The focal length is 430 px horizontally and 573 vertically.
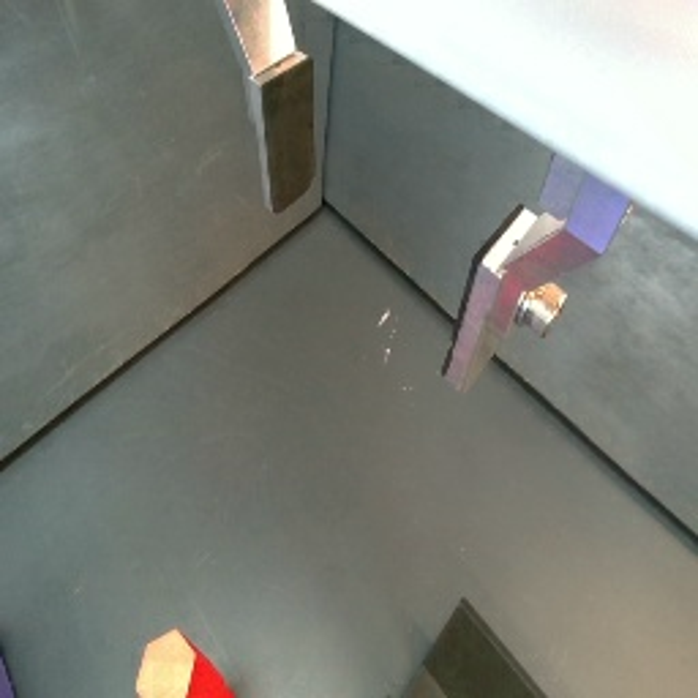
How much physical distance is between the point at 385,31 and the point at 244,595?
0.258 meters

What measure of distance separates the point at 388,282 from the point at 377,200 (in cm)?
6.2

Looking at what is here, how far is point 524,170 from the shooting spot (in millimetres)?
323

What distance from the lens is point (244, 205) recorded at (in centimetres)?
39.0

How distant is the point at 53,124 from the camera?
0.310 meters

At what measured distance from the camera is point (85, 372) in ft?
1.072

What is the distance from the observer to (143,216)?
0.345 metres

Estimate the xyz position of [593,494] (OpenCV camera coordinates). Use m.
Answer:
(0.180, 0.077, 0.302)

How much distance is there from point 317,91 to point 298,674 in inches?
15.22

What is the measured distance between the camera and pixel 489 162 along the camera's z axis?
0.341 meters

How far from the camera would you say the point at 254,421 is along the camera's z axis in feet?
1.074

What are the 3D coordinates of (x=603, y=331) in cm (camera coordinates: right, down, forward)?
(19.2, -1.1, 30.9)

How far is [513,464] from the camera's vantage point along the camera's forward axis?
0.313 metres

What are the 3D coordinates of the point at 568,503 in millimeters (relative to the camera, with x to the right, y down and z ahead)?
(161, 80, 299)

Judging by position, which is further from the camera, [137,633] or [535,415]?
[535,415]

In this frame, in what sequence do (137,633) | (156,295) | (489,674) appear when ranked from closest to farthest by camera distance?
(489,674) < (137,633) < (156,295)

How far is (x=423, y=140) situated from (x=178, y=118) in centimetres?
21.0

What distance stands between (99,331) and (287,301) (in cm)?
15.2

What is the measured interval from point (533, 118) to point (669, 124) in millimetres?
18

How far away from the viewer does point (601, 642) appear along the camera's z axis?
0.849ft

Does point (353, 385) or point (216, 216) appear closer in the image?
point (353, 385)

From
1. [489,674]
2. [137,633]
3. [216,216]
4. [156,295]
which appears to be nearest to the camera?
[489,674]

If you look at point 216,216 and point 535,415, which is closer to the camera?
point 535,415
